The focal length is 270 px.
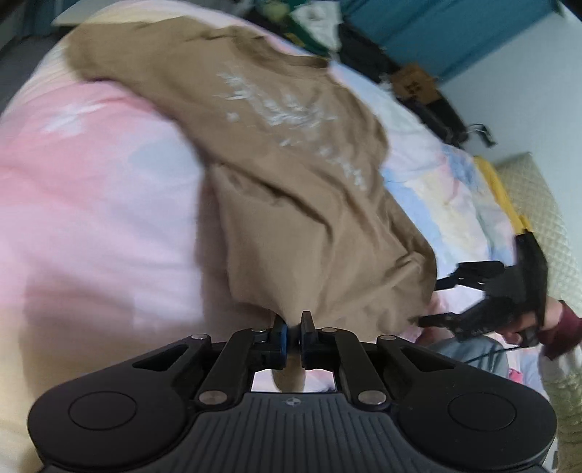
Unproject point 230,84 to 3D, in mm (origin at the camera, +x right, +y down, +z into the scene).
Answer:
(-88, -247, 351)

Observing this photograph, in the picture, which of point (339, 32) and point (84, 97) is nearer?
point (84, 97)

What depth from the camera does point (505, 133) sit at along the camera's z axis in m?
1.362

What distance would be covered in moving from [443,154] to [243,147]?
3.326 ft

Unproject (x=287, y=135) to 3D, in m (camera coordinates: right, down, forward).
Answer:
(-0.003, -0.160, 0.367)

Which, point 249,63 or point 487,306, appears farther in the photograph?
point 249,63

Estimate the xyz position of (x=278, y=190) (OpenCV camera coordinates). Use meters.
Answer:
(-0.009, -0.053, 0.248)

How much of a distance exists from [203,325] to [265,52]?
0.500 metres

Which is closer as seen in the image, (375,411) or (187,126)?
(375,411)

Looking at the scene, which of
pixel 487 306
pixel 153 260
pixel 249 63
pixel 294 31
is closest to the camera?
pixel 153 260

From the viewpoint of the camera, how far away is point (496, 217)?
96.6 cm

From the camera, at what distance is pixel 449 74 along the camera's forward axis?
1.715m

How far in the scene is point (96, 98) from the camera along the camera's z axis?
220 mm

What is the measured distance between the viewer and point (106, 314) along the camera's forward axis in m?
0.171

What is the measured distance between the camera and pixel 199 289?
22.3 centimetres

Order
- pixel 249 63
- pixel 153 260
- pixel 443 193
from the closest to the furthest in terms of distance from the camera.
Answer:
1. pixel 153 260
2. pixel 249 63
3. pixel 443 193

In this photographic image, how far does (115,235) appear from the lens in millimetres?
196

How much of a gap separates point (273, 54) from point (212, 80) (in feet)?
0.684

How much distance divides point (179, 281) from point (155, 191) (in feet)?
0.293

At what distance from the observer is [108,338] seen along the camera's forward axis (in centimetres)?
16.5

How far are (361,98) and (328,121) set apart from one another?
0.269 meters

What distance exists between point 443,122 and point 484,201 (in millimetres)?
1004

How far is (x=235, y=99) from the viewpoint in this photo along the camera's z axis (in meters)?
0.342
